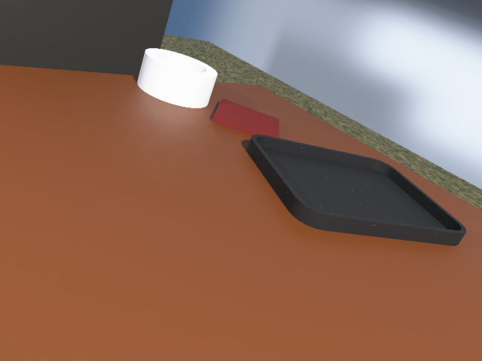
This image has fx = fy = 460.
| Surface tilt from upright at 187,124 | 90 deg |
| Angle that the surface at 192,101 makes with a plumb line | 0 deg |
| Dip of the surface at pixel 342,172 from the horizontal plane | 0 deg |
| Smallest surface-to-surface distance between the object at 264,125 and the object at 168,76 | 17 mm |
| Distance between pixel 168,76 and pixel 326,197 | 277 mm |
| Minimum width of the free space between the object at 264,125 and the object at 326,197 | 22 mm |
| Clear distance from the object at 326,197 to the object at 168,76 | 118 mm |
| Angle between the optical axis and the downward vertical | 66 deg |
